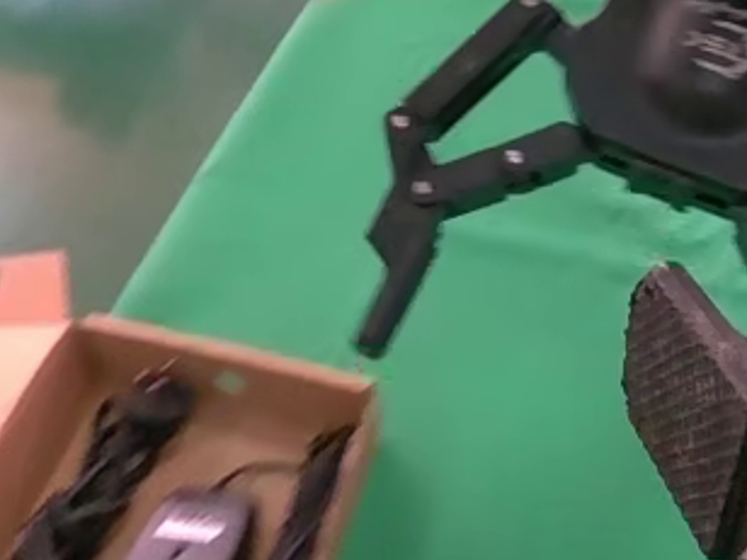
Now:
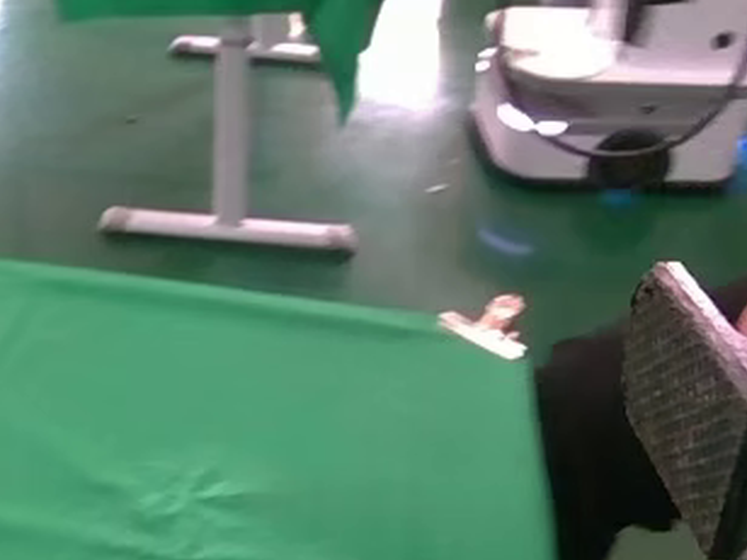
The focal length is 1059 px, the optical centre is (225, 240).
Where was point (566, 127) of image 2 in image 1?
out of view
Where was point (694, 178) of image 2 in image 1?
out of view
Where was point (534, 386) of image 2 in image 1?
out of view
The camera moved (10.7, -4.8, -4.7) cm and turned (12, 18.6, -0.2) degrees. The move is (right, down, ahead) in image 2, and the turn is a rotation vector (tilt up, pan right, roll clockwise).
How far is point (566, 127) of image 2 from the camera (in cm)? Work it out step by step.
In image 1: out of view, so can't triangulate
Estimated depth ≈ 249.6 cm
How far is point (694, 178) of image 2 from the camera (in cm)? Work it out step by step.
In image 1: out of view, so can't triangulate
Estimated depth ≈ 257.2 cm
